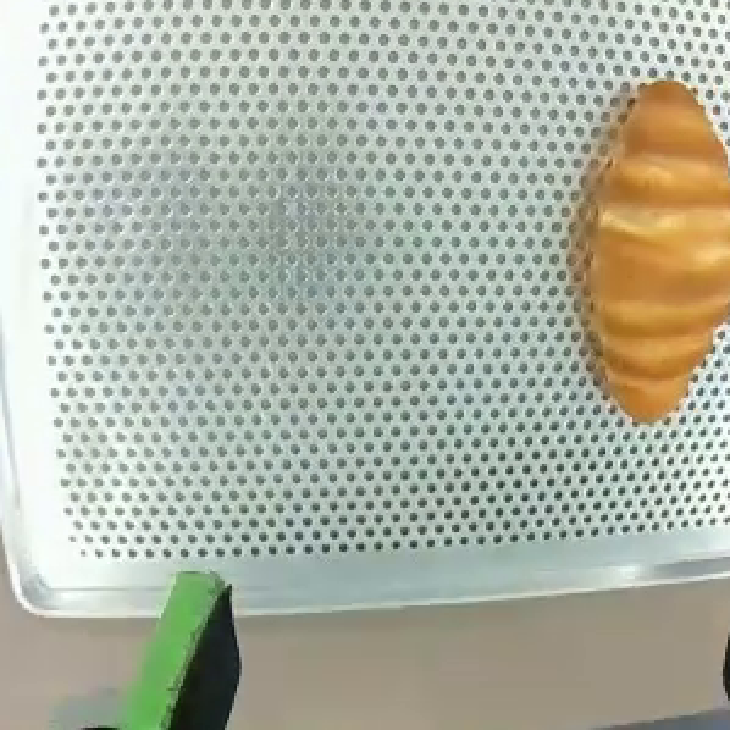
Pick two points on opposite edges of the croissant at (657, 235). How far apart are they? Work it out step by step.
Real size ≈ 13.1 cm
Edges: (636, 94), (683, 398)
Size in pixels = √((683 - 636)² + (398 - 94)²) = 308 px
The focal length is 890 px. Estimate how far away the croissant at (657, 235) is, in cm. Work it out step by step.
Depth = focal length · real size / size in pixels = 890 · 13.1 / 308 = 37.9 cm
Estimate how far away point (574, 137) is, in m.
0.38
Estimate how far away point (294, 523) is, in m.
0.39
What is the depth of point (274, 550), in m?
0.39
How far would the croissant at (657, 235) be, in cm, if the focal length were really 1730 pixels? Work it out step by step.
Depth = focal length · real size / size in pixels = 1730 · 13.1 / 308 = 73.6 cm
